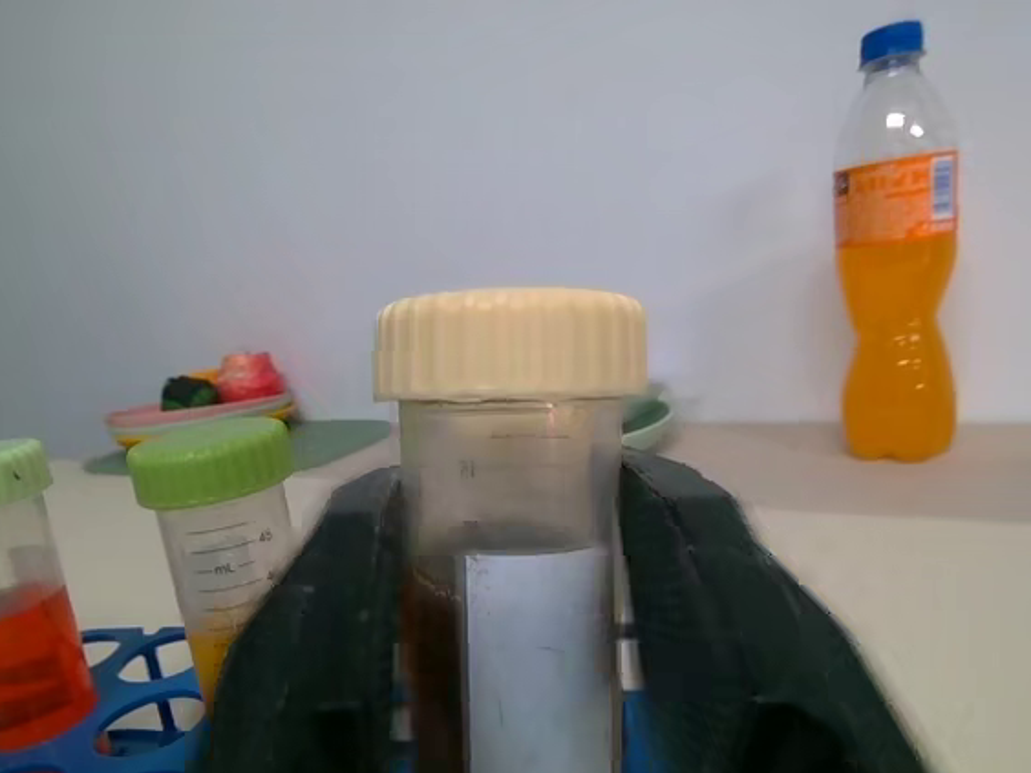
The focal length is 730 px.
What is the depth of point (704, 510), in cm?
7.8
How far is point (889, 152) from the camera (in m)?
0.408
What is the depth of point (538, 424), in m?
0.084
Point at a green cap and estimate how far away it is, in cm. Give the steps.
Position in the image: (205, 465)
Opposite edges: (133, 479), (289, 448)
Size in the image = √((289 - 133)² + (479 - 448)²) = 159 px
Actual size ≈ 3.2 cm
Depth = focal length · actual size / size in the image = 730 · 3.2 / 159 = 14.7 cm
